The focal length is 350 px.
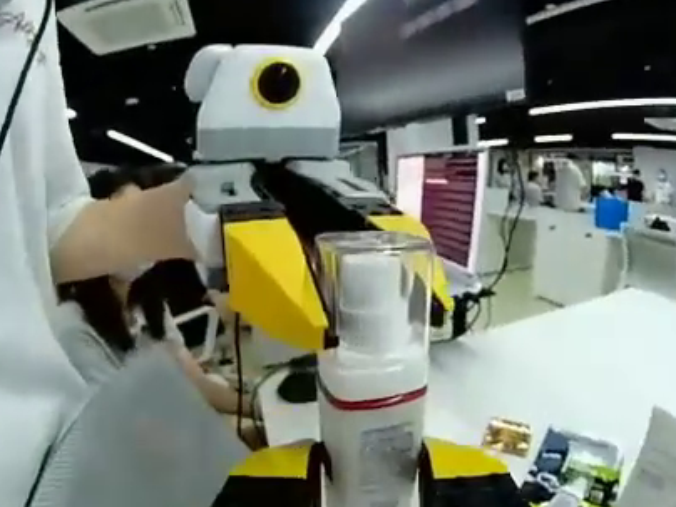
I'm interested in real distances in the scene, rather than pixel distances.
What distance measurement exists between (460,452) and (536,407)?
1.495 feet

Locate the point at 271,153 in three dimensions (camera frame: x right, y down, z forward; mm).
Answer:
(-35, -53, 179)

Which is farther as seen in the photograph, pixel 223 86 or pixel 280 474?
pixel 223 86

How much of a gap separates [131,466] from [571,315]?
36.30 inches

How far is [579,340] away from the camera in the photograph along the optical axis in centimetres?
60.5

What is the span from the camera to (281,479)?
0.077 metres

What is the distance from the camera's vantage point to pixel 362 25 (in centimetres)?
75.8

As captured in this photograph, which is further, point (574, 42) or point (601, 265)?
point (574, 42)

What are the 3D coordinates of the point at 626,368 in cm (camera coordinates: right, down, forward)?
(52.6, 20.1, 46.4)

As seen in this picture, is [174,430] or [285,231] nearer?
[285,231]

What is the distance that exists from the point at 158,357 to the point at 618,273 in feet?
8.599

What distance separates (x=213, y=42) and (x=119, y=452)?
347.3 centimetres

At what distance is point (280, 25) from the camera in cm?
263.8

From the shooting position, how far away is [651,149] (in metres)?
3.847

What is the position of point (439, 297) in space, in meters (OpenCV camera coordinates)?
(0.028, 0.012, 0.096)

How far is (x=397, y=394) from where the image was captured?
0.083 metres

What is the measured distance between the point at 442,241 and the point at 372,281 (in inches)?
24.59

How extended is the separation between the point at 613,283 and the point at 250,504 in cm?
269.2

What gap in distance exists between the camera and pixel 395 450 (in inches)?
3.42

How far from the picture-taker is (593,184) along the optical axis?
15.189 ft

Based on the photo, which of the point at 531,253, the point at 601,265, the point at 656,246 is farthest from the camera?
the point at 531,253

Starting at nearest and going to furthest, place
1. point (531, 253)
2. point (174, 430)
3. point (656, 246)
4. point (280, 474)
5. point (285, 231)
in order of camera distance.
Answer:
point (280, 474)
point (285, 231)
point (174, 430)
point (656, 246)
point (531, 253)

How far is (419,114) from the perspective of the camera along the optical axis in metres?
0.604
